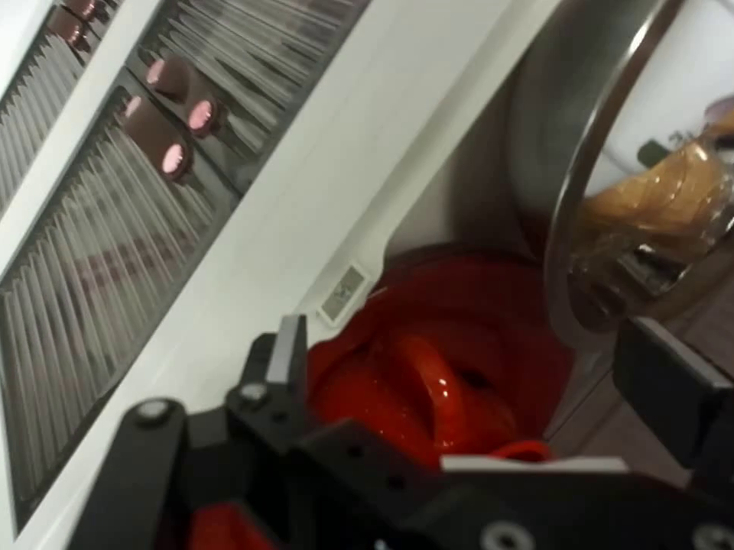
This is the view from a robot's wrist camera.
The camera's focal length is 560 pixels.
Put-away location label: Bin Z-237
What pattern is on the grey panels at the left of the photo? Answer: Thin parallel lines or ridges
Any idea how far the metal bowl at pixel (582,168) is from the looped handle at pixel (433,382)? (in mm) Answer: 116
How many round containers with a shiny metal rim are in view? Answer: One
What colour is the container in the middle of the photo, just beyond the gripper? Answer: The container is red.
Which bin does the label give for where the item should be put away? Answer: The label says it should go in bin Z-237.
